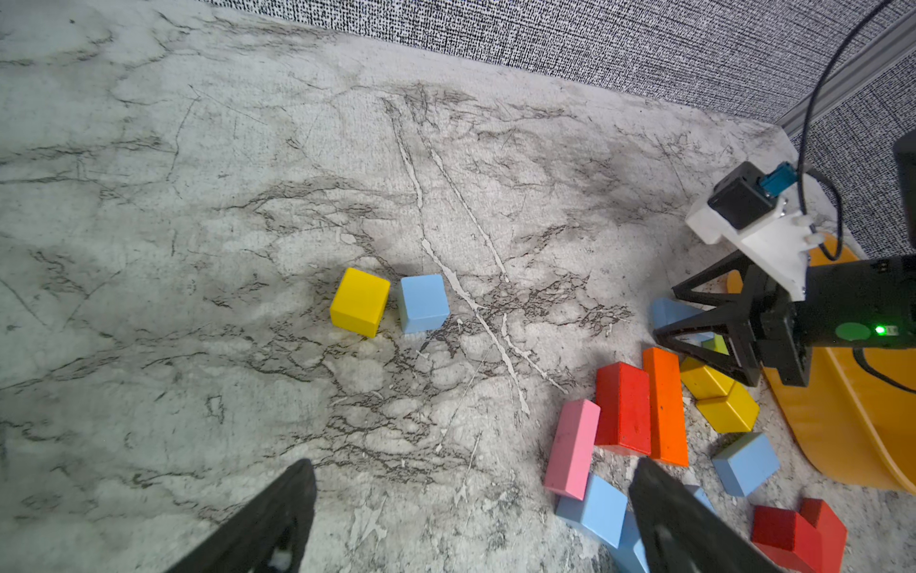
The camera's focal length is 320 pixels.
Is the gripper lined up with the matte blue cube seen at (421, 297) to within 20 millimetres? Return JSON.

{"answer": false}

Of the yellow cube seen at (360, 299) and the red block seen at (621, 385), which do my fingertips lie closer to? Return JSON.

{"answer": "yellow cube"}

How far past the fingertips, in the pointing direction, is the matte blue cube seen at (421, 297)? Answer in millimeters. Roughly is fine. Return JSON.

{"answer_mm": 128}

